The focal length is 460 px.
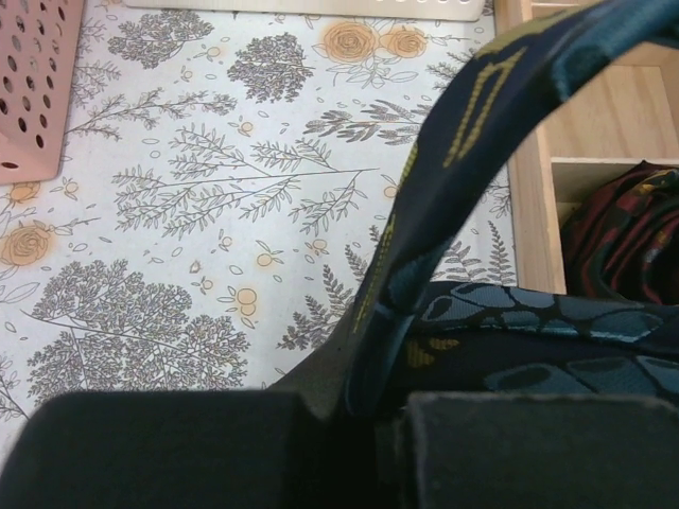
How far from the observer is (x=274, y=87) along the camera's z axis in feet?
1.058

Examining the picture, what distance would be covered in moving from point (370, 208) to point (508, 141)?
8.90 inches

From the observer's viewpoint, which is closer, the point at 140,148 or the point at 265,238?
the point at 265,238

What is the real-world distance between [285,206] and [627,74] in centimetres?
25.2

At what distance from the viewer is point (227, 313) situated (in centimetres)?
26.7

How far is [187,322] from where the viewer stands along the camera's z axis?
0.266m

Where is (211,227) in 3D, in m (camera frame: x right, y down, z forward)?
(-0.078, -0.017, 0.287)

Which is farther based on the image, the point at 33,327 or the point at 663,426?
the point at 33,327

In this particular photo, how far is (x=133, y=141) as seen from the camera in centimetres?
31.3

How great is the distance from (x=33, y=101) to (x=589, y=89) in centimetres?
35.3

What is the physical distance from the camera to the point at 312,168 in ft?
0.977

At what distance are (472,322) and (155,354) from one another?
0.203 metres

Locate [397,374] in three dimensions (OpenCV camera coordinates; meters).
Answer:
(0.011, 0.023, 0.086)

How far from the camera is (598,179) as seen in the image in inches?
9.58

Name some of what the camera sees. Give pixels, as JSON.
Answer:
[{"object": "blue floral tie", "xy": [447, 159]}]

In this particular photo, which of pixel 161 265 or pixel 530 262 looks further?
pixel 161 265

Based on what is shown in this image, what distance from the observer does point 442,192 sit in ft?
0.208

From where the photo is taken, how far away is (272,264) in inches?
10.85
